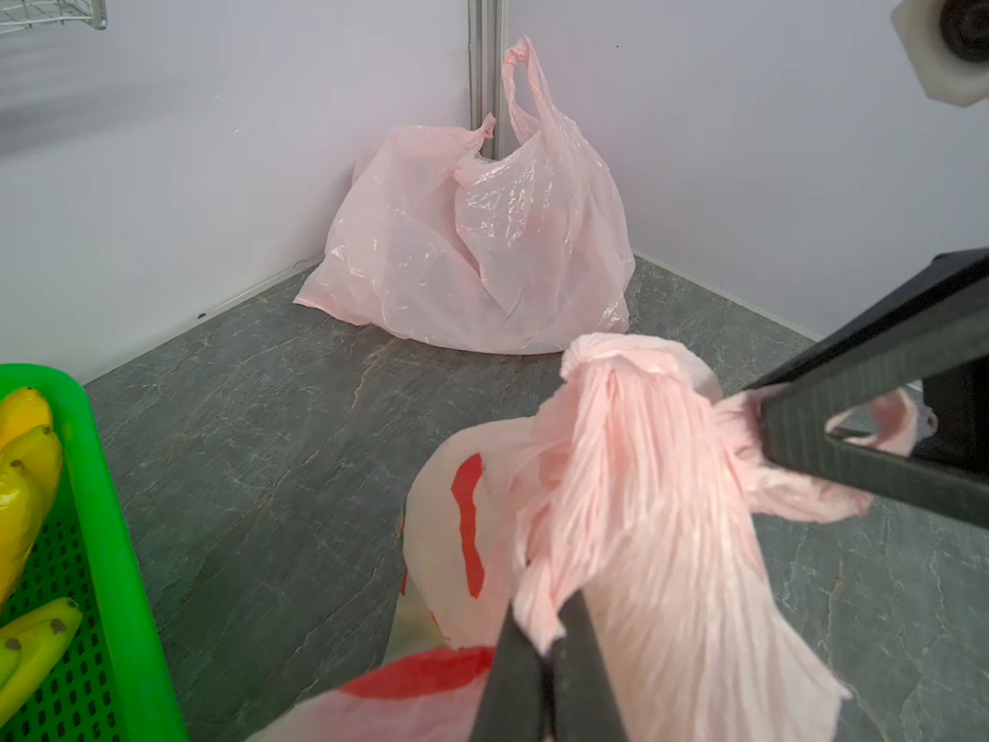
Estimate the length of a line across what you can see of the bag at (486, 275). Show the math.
True span ≈ 24.7 cm
Edges: (387, 137), (542, 352)
Span in pixels = √((542 − 387)² + (352 − 137)²) = 265 px
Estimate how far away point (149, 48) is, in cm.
38.5
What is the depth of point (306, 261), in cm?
55.6
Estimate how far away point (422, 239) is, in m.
0.466
